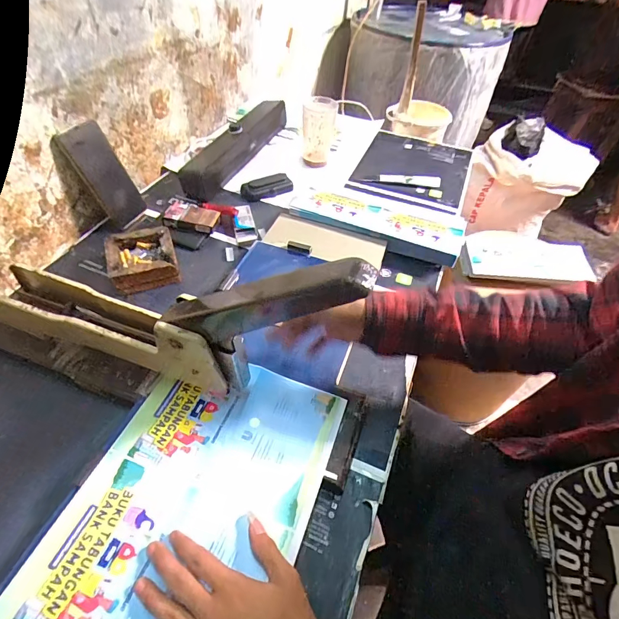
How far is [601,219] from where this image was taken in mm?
2220

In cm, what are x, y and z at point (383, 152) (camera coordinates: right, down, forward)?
(18.0, -38.4, 90.6)

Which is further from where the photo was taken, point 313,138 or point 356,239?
point 313,138

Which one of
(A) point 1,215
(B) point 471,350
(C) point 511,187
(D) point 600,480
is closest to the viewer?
(D) point 600,480

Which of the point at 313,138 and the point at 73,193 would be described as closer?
the point at 73,193

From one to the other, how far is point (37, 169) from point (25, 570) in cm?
53.0

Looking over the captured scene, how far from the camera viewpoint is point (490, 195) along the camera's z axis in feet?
4.918

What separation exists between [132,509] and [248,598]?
0.144 m

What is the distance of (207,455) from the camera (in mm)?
399

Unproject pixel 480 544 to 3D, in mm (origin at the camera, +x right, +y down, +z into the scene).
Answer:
(200, 275, 433)

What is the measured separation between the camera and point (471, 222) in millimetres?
1589

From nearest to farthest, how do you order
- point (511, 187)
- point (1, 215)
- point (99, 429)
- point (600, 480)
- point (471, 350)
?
point (600, 480) → point (471, 350) → point (99, 429) → point (1, 215) → point (511, 187)

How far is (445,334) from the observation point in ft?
1.209

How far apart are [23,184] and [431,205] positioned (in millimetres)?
707

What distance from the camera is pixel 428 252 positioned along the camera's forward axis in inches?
24.84

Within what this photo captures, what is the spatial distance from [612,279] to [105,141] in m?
0.735

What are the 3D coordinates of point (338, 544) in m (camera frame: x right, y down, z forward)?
(0.030, 0.240, 0.378)

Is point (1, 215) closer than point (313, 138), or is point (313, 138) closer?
point (1, 215)

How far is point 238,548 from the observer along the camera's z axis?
13.67 inches

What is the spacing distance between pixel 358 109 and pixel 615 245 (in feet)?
6.731

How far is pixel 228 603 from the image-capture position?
0.295 metres

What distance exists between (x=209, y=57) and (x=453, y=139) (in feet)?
3.729

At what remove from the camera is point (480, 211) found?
5.073 feet
